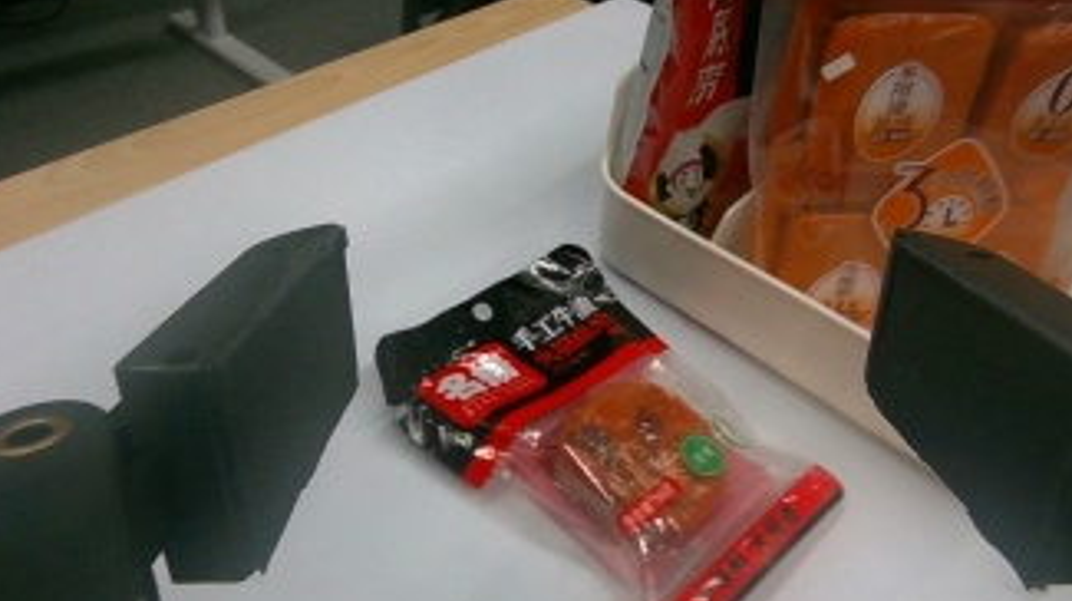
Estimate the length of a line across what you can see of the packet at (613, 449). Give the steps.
Real span ≈ 15.2 cm
Endpoints: (466, 302), (751, 587)
Span in the image = √((751 − 466)² + (587 − 302)²) = 403 px
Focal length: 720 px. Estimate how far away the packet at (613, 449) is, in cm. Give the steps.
Depth = focal length × real span / span in the image = 720 × 15.2 / 403 = 27.2 cm
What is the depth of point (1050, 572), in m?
0.075
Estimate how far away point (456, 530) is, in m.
0.243
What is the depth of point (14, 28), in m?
1.637
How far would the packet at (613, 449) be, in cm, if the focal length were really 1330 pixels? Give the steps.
Depth = focal length × real span / span in the image = 1330 × 15.2 / 403 = 50.2 cm
